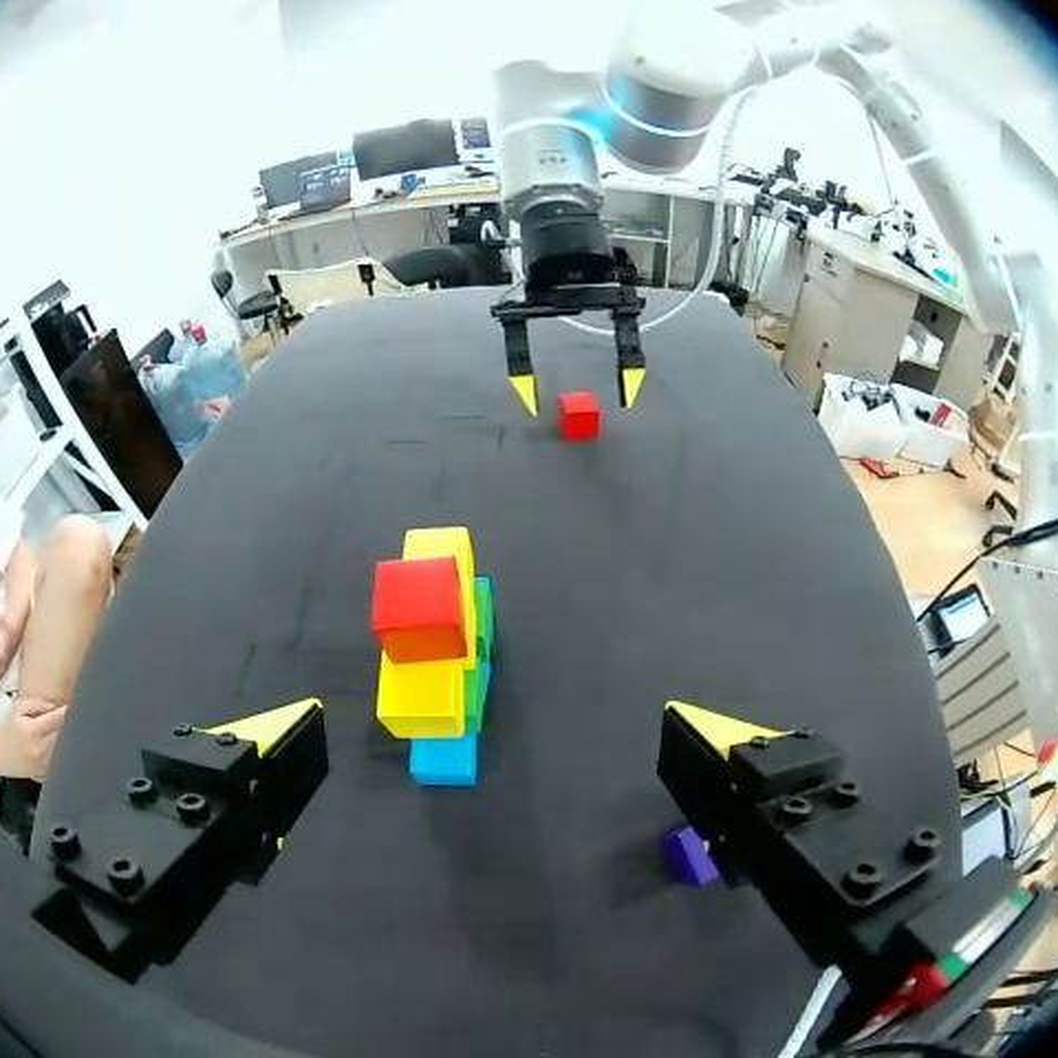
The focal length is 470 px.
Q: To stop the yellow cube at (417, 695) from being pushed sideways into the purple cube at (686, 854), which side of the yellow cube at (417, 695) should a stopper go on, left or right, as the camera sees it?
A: Right.
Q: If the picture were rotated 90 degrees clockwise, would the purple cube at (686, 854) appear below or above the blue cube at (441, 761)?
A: Below.
